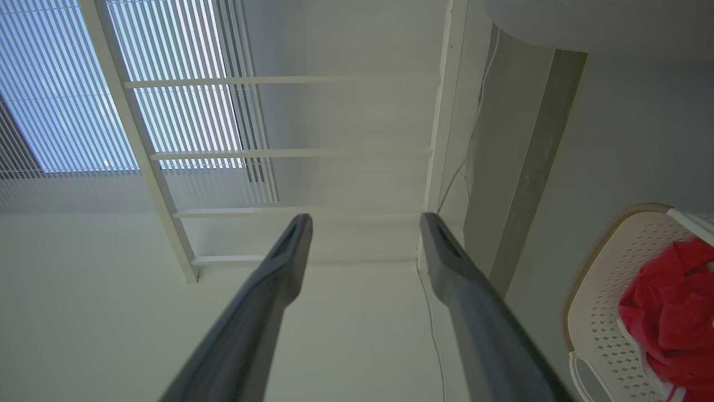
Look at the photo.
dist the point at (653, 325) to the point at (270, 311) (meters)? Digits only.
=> 0.518
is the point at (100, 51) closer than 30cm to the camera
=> no
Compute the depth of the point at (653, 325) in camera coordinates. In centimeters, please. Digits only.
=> 34.2
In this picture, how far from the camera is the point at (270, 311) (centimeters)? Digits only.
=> 7.1
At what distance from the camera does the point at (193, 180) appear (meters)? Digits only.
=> 1.004
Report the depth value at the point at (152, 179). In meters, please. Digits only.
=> 0.796
